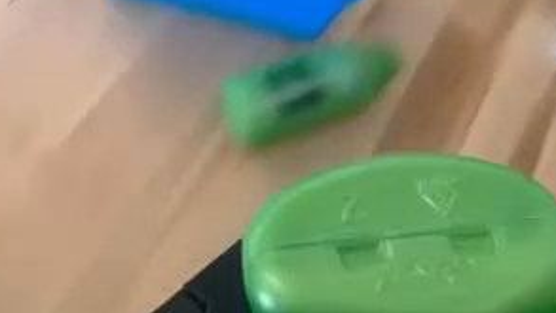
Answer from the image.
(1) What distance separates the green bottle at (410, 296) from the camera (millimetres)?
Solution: 64 mm
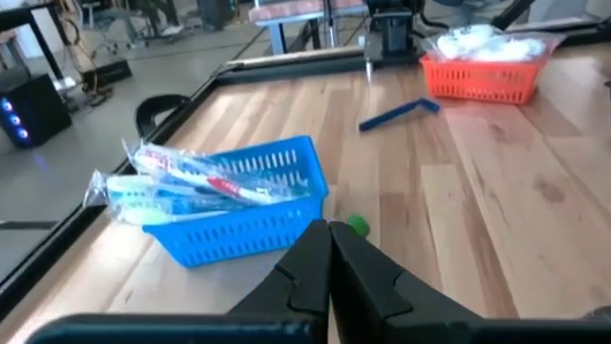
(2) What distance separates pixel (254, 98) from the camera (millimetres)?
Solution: 699 mm
